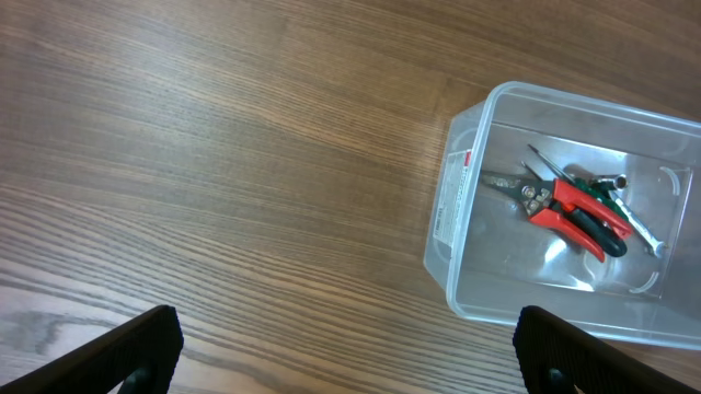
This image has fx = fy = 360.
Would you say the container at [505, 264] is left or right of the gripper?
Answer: right
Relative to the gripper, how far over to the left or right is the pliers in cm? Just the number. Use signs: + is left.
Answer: -21.2
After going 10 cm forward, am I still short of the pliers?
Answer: Yes
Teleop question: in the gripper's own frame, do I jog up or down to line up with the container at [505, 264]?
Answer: down
